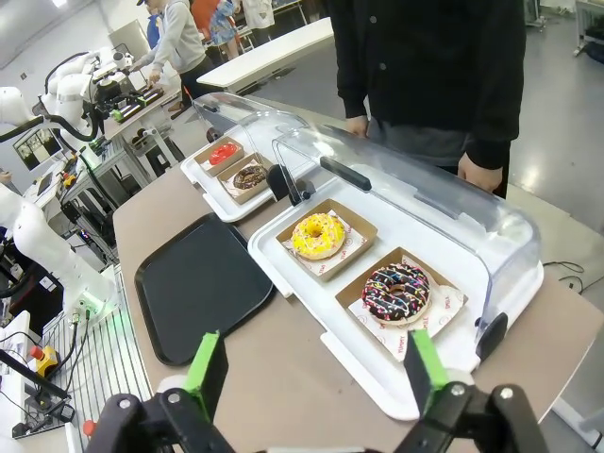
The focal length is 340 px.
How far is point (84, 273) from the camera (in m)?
0.881
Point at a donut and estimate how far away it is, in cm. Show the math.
Position in the image: (317, 238)
Opposite edges: (293, 241), (344, 231)
Size in the image = √((344 − 293)² + (241 − 231)²) = 52 px
Real size ≈ 8.9 cm
Depth = focal length × real size ÷ size in the image = 340 × 8.9 ÷ 52 = 58.2 cm
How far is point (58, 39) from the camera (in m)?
3.276
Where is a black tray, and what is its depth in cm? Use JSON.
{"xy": [200, 283], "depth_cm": 65.7}
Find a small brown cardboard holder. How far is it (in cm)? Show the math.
Position in the image: (363, 231)
Opposite edges: (299, 261), (356, 213)
Size in the image = √((356 − 299)² + (261 − 213)²) = 75 px
Real size ≈ 13.0 cm
Depth = focal length × real size ÷ size in the image = 340 × 13.0 ÷ 75 = 58.9 cm
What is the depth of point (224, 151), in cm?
95.7
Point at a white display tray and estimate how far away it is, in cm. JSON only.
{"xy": [372, 365], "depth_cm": 41.9}
